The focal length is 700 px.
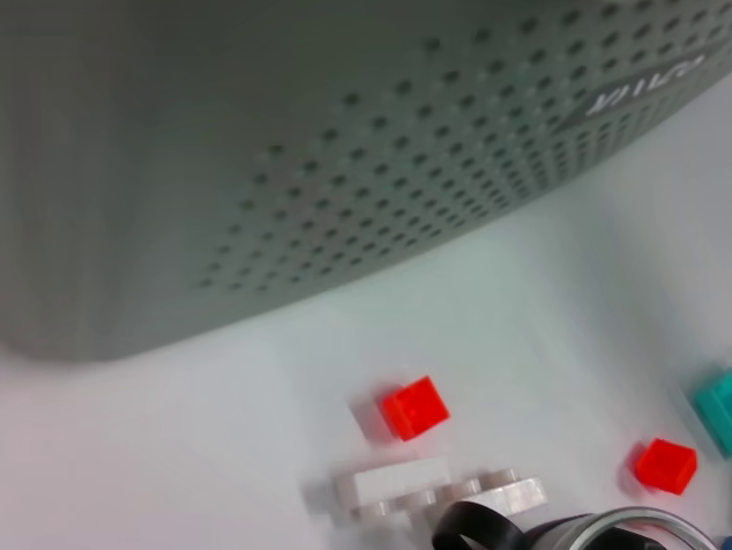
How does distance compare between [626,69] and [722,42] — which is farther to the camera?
[722,42]

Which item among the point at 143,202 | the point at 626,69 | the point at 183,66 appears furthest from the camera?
the point at 626,69

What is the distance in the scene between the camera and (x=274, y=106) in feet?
0.337

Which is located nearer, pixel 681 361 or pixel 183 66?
pixel 183 66

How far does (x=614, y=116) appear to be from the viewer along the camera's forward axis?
0.697ft

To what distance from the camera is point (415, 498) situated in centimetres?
21.8

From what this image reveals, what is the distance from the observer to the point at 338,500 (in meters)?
0.218

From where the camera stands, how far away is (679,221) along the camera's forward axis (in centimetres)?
32.8

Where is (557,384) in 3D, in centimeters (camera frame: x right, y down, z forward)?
(7.2, 4.1, 26.7)

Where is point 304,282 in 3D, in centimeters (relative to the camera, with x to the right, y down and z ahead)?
(-1.9, 0.2, 21.1)

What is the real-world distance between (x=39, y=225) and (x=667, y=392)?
25.1 cm

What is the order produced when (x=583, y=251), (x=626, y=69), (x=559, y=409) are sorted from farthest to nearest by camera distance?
(x=583, y=251)
(x=559, y=409)
(x=626, y=69)

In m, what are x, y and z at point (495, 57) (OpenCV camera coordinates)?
(0.023, -0.038, 0.125)

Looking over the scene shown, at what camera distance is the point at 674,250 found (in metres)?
0.319

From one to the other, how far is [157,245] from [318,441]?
11.2 cm

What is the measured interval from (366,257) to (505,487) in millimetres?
89

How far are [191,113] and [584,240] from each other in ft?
0.776

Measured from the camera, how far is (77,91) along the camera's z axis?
0.085 m

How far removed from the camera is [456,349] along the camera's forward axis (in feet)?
0.839

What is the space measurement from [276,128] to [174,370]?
12.5 centimetres

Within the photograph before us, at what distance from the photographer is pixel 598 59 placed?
0.503 feet

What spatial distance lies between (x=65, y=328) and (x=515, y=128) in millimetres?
116

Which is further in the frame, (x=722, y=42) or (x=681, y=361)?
(x=681, y=361)
